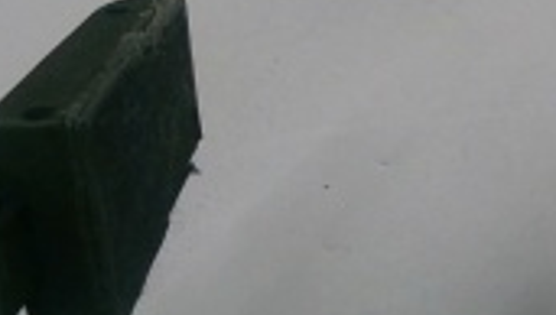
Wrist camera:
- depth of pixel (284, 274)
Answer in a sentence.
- The distance between the lens and pixel (284, 274) is 15.9 centimeters.
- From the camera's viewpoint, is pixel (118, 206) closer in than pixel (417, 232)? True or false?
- True
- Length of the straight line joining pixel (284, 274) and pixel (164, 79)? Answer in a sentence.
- From pixel (284, 274) to pixel (164, 79) it is 7.0 centimeters.
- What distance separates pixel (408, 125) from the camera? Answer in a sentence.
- Seen from the camera, pixel (408, 125) lies at a depth of 17.0 centimeters.
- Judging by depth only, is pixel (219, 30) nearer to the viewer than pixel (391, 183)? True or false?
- False
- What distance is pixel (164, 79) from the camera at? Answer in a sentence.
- Looking through the camera, pixel (164, 79) is about 10.1 centimeters away.
